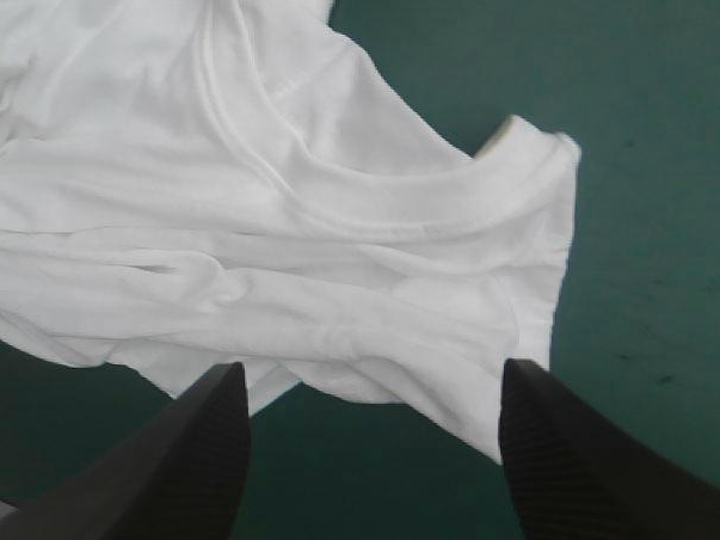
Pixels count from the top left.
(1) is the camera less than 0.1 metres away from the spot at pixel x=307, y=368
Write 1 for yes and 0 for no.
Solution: 0
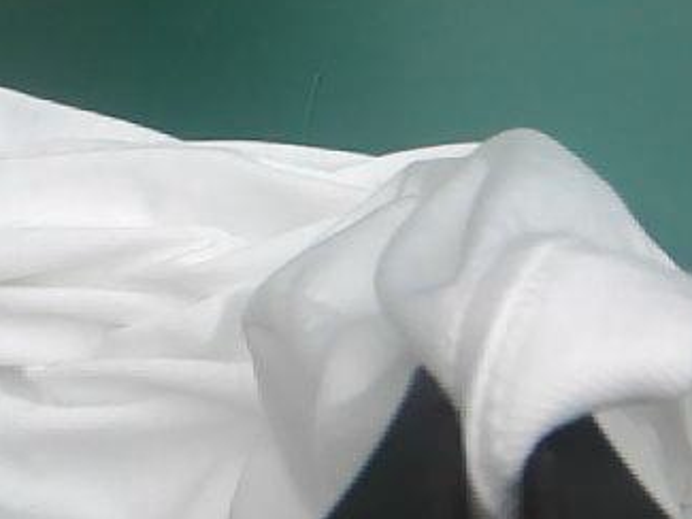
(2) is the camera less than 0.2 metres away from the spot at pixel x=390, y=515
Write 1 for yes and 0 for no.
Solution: 1
